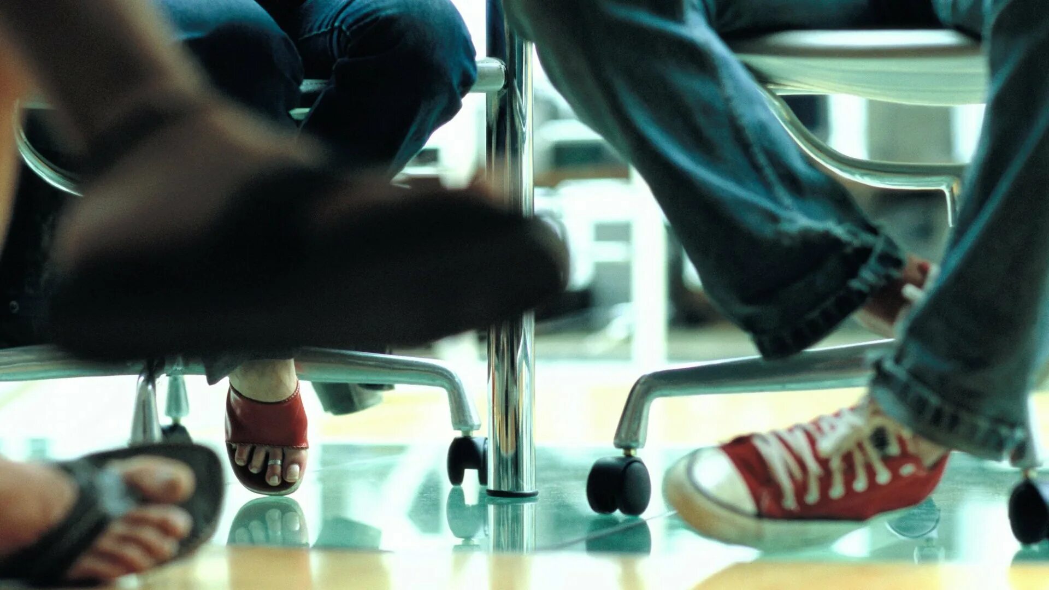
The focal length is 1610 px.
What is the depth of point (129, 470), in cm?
119.4
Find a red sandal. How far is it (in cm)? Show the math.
Position in the image: (264, 434)
Endpoints: (263, 402), (265, 495)
Span in pixels = √((265 - 263)² + (495 - 402)²) = 93 px
Actual span ≈ 10.3 cm
Distance from the camera = focal length × actual span / span in pixels = 1610 × 10.3 / 93 = 178.3 cm
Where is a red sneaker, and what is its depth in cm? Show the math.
Position in the image: (801, 480)
Endpoints: (667, 501), (946, 456)
Span in pixels = √((946 - 667)² + (501 - 456)²) = 283 px
Actual span ≈ 22.1 cm
Distance from the camera = focal length × actual span / span in pixels = 1610 × 22.1 / 283 = 125.7 cm
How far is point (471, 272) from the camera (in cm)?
99.4
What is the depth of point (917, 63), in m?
1.495
